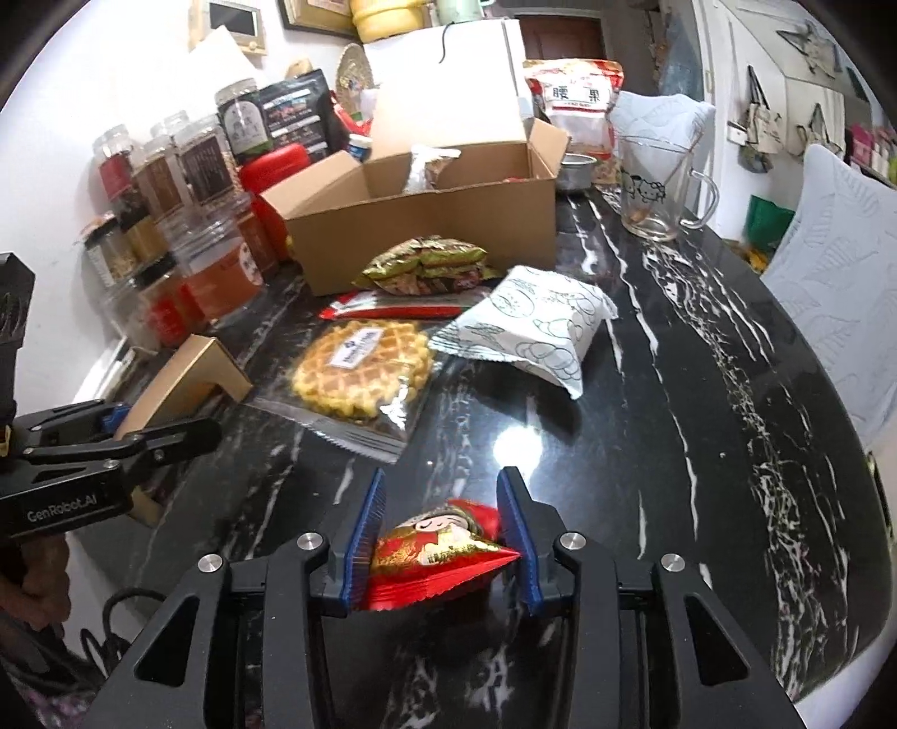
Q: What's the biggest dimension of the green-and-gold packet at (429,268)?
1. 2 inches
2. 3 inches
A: 2
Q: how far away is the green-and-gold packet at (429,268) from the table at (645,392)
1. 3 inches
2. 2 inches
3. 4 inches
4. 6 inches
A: 4
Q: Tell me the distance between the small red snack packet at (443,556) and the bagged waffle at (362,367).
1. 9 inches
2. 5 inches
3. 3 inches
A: 2
